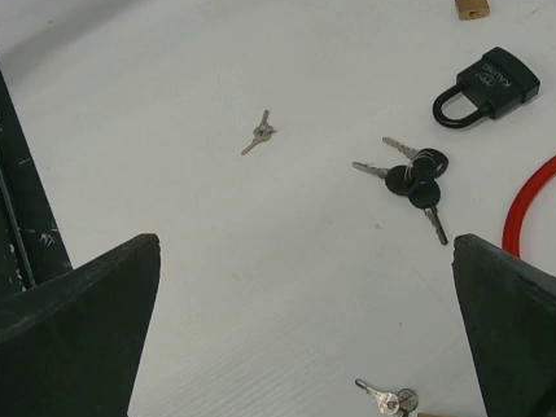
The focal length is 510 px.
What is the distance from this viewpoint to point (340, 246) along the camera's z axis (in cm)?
41.1

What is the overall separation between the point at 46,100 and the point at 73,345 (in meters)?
0.546

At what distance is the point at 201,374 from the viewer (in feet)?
1.272

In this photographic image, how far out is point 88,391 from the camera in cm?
10.6

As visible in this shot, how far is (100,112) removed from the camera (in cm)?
54.7

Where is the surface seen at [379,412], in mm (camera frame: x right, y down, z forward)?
(69, 138, 347)

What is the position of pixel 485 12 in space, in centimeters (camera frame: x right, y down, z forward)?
(20.9, -19.8, 49.0)

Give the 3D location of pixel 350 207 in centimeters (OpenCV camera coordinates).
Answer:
(6.1, -0.1, 42.5)

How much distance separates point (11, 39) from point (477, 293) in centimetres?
68.9

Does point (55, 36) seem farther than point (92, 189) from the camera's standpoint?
Yes

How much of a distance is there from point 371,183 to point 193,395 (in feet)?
0.717

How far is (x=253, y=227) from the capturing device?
0.438 meters

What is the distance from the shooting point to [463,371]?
0.346 meters

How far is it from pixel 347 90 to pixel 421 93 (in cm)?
7.1

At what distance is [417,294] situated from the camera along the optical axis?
1.240 ft

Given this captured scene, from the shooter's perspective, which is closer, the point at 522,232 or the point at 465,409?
the point at 465,409

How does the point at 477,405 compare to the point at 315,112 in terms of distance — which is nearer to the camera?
the point at 477,405

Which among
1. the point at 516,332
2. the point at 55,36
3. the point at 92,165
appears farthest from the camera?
the point at 55,36

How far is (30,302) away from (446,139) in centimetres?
39.8

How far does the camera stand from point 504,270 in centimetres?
10.9

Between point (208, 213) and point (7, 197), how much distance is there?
22.2cm

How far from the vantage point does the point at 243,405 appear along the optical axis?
14.58 inches

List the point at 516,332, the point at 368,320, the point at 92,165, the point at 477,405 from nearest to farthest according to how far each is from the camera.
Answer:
the point at 516,332, the point at 477,405, the point at 368,320, the point at 92,165
